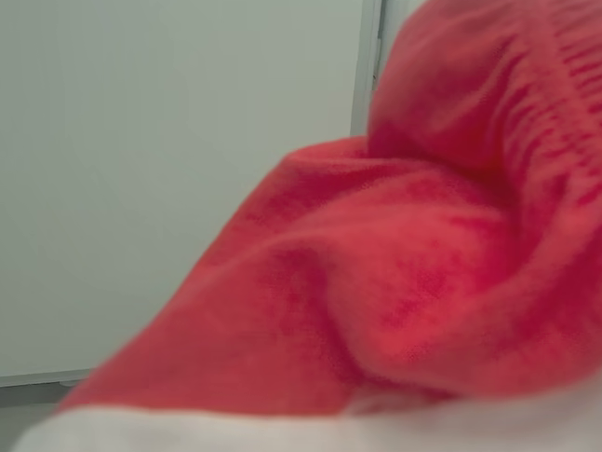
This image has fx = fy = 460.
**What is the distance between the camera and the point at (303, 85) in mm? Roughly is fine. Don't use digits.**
Seven hundred forty-six millimetres

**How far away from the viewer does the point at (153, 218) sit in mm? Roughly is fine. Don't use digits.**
Seven hundred eighty-four millimetres

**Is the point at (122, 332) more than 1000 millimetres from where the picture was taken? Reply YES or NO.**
NO

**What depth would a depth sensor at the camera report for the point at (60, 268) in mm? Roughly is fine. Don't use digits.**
Seven hundred eighty-five millimetres

